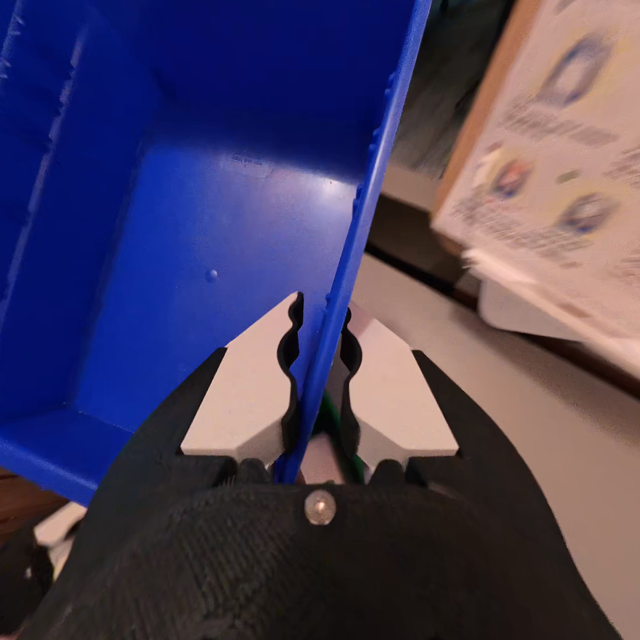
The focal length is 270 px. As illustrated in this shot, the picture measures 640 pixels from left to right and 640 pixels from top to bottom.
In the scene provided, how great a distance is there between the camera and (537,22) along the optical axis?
18.5 centimetres

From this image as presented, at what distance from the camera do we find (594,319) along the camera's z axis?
0.743ft

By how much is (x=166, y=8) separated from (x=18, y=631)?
0.52m

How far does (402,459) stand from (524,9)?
11.99 inches

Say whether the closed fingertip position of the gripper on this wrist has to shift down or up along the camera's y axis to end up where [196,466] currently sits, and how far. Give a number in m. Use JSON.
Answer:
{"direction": "down", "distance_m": 0.047}

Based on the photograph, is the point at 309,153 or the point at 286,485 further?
the point at 309,153

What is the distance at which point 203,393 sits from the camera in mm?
77

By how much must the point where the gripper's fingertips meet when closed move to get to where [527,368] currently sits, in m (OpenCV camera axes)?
(0.247, 0.072, 0.167)

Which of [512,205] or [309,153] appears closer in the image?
[309,153]

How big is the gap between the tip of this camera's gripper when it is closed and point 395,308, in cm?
26.6

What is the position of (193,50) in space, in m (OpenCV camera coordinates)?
(-0.082, -0.175, 0.175)

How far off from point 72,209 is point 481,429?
26.5 centimetres

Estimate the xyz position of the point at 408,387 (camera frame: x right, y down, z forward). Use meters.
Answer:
(0.026, 0.020, 0.079)

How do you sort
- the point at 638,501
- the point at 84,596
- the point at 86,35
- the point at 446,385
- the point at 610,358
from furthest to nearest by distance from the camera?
the point at 638,501 > the point at 610,358 > the point at 86,35 > the point at 446,385 > the point at 84,596

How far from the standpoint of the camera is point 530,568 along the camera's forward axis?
0.04 metres

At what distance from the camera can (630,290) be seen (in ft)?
0.67

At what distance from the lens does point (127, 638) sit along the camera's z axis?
3.6cm

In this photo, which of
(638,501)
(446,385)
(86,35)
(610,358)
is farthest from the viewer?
(638,501)

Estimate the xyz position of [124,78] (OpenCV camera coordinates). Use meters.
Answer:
(-0.140, -0.173, 0.192)

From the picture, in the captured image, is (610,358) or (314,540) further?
(610,358)

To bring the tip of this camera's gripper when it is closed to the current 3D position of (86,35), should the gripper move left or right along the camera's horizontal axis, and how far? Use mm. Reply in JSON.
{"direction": "left", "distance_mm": 148}

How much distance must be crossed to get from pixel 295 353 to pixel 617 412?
0.38 meters

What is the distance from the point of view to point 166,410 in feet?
0.24

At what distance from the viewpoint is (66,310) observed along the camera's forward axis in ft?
0.65

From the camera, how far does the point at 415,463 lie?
6.2 cm

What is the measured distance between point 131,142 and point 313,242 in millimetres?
166

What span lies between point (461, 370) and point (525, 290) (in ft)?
0.42
